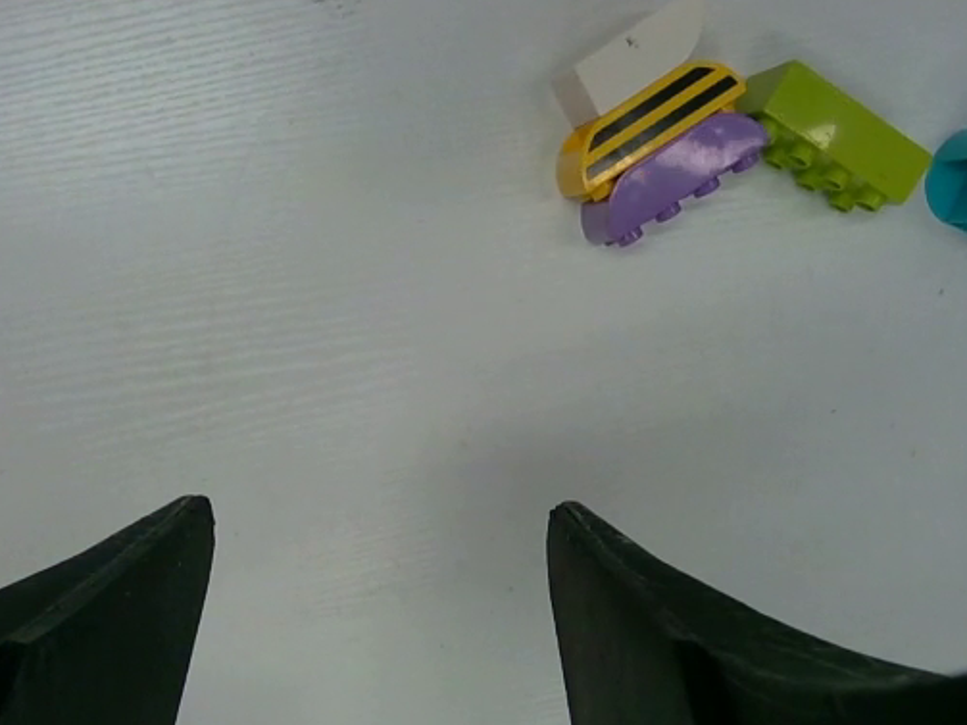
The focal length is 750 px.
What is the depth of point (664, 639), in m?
0.082
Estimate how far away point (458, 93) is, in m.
0.272
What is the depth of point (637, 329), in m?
0.298
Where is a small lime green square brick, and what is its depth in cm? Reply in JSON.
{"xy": [843, 152], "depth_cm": 25.7}
